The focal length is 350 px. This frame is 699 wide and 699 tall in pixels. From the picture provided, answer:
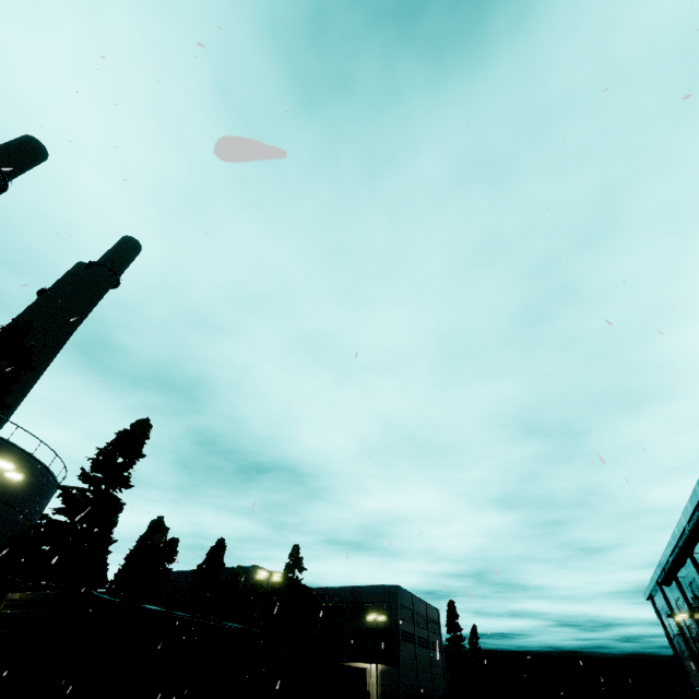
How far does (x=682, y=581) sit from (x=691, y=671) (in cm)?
1870

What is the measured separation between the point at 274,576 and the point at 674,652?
60782 millimetres

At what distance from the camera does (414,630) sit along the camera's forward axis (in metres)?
58.0

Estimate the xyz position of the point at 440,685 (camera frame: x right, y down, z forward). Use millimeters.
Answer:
(16203, 59668, 62094)

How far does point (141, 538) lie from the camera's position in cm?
4259

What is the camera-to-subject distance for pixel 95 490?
2511 centimetres

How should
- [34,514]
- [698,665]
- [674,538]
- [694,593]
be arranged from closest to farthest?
[34,514] → [674,538] → [694,593] → [698,665]

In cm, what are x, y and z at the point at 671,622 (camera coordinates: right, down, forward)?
(4530, 3838, 4922)

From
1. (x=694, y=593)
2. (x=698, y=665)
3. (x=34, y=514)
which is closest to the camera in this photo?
(x=34, y=514)

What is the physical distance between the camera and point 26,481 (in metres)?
24.2

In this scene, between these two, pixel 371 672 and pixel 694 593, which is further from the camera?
pixel 371 672

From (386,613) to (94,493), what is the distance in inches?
1979

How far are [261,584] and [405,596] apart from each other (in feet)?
95.0

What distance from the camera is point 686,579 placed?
3828 centimetres

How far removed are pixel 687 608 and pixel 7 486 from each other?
6559 centimetres

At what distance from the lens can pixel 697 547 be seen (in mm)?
33125

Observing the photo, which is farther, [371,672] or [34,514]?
[371,672]

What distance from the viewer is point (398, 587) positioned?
56.6 m

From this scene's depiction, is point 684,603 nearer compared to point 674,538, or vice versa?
point 674,538

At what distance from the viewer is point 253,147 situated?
1.52 ft

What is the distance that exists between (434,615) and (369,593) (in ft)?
71.0

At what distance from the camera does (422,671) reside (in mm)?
56594

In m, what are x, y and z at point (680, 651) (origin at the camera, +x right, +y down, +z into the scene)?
(45.82, 41.75, 48.31)
